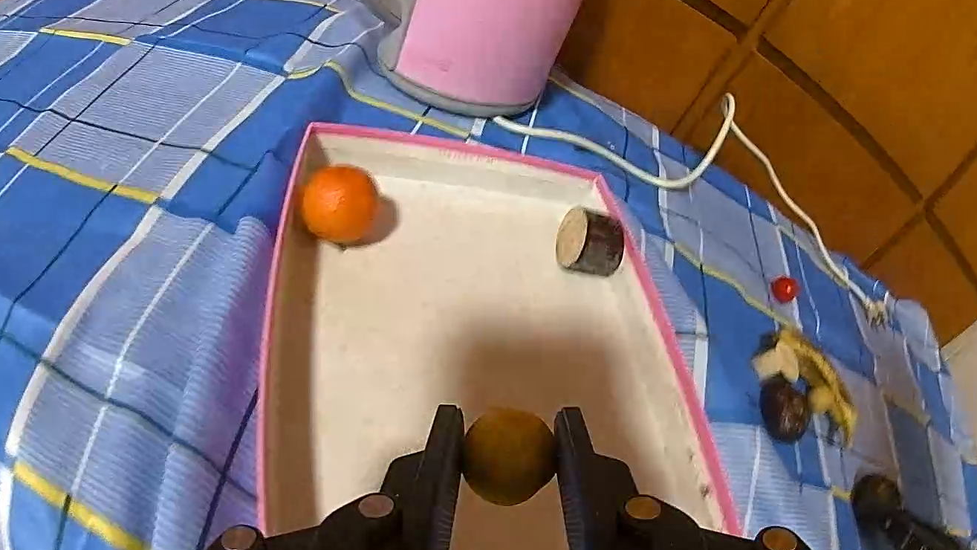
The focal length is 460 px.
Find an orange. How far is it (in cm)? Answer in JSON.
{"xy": [339, 206], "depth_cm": 19.3}
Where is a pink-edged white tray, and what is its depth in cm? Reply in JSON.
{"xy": [510, 301], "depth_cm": 23.7}
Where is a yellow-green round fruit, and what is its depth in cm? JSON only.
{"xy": [510, 461], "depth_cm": 10.2}
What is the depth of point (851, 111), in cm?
40.6
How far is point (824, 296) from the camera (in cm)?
43.2
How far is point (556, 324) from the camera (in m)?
0.240
